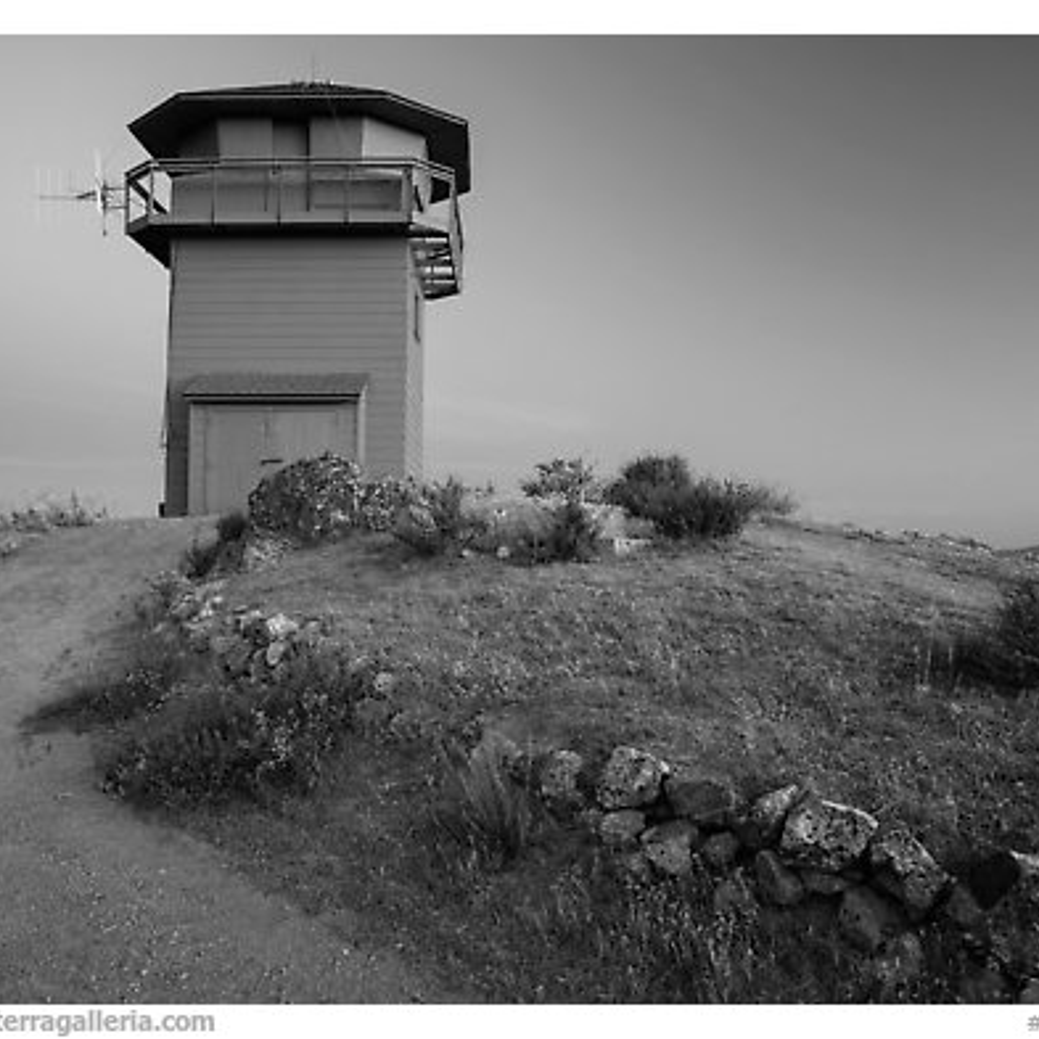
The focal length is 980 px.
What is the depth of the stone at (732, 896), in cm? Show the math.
Edge pixels: (739, 870), (739, 915)
Real size ≈ 27.1 cm
Apparent size = 915 - 870 = 45 px
Distance from the camera = focal length * real size / apparent size = 980 * 27.1 / 45 = 590.2 cm
